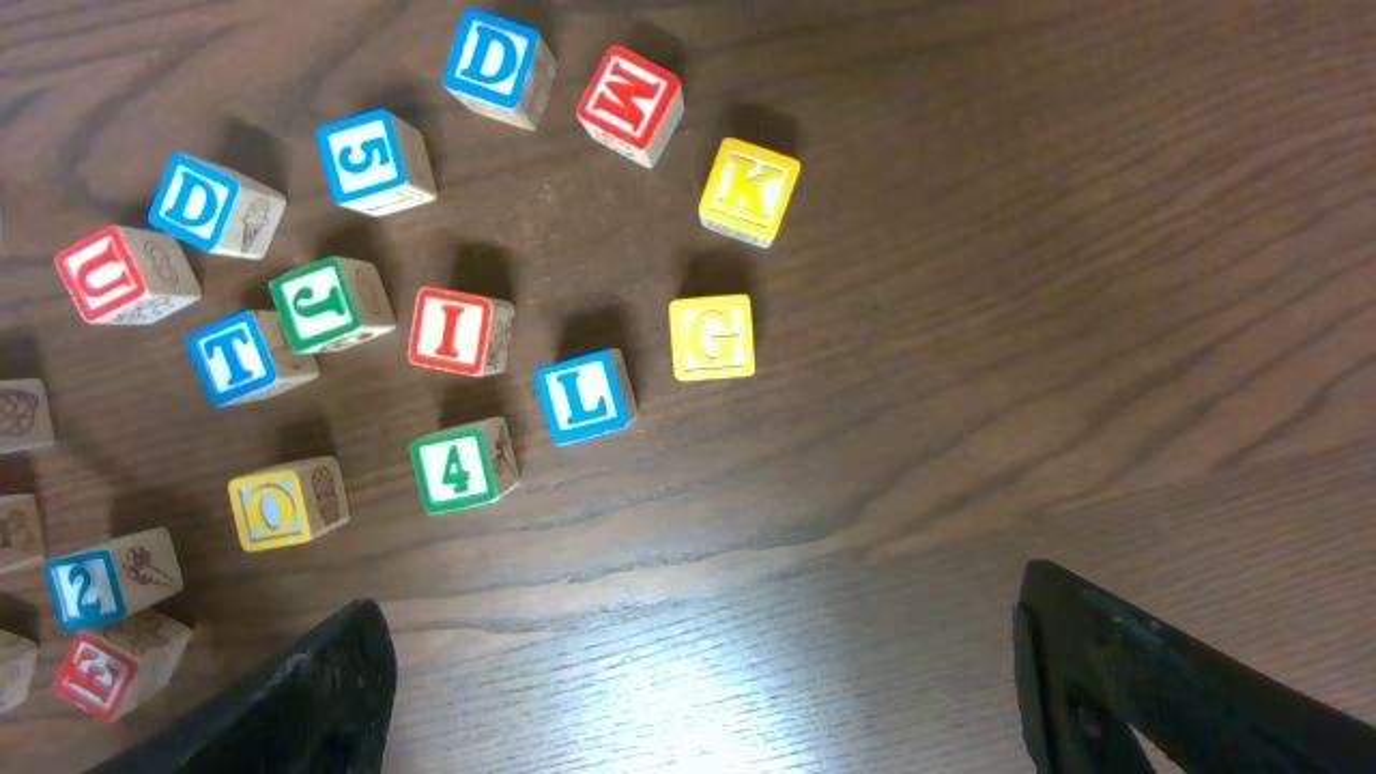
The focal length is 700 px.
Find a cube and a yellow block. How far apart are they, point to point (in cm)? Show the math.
Cube: at (218, 207), depth: about 26.9 cm
Yellow block: at (710, 321), depth: about 26.1 cm
Offset in the image plane: about 19.6 cm
Depth offset = 26.9 - 26.1 = 0.8 cm
Distance = sqrt(offset in the image plane^2 + depth offset^2) = sqrt(19.6^2 + 0.8^2) = 19.6 cm
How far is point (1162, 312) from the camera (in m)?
0.28
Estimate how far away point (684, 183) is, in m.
0.29
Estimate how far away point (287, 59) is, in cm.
29.4
